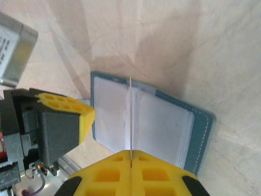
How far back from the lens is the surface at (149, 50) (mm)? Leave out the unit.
152
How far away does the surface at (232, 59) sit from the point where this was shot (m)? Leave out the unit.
0.113
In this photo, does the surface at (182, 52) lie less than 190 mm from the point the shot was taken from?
yep
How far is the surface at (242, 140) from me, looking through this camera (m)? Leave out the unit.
0.122
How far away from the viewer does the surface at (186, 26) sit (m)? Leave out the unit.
0.127
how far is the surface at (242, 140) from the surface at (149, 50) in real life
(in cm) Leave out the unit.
10.7
